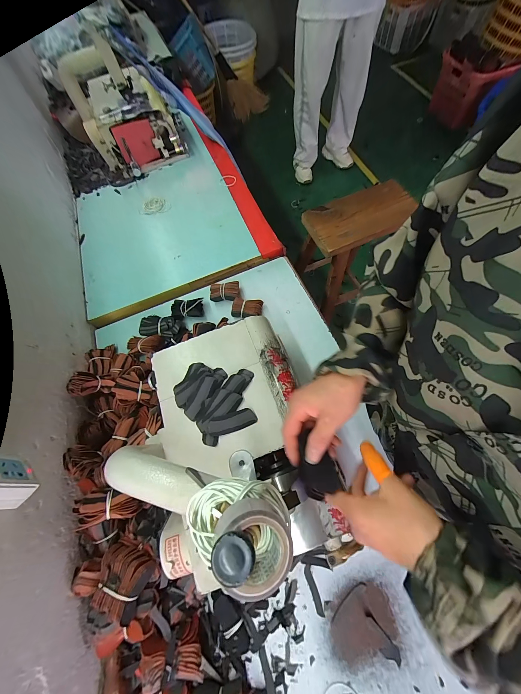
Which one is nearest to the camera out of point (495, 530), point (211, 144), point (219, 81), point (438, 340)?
point (438, 340)

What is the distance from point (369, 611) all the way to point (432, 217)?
1.785ft

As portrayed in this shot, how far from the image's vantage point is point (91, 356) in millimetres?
575

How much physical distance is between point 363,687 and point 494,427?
17.43 inches

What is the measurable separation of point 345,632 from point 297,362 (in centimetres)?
43.0

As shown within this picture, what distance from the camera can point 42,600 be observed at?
316 mm

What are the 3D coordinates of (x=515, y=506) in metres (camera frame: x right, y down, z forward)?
(0.217, 0.137, 0.217)

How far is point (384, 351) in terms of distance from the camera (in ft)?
1.061

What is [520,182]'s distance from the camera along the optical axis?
17.7cm

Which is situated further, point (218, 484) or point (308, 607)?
point (308, 607)

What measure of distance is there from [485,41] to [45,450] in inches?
108.61

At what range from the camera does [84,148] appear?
0.882m

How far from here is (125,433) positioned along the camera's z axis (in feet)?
1.501

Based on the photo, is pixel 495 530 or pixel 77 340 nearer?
pixel 495 530

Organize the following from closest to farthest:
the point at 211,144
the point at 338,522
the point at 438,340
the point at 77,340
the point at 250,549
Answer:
the point at 250,549
the point at 438,340
the point at 338,522
the point at 77,340
the point at 211,144

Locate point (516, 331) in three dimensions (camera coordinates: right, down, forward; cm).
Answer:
(18.3, -1.1, 18.1)

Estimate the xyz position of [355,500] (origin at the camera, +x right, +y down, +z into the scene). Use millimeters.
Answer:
(100, 161, 267)

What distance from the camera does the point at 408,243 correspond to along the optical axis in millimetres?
254

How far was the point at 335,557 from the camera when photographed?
31.5cm

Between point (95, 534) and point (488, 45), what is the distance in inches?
110.51

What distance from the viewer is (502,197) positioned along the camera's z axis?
0.612 ft

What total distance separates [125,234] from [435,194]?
783 millimetres

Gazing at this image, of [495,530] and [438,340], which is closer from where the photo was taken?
[438,340]
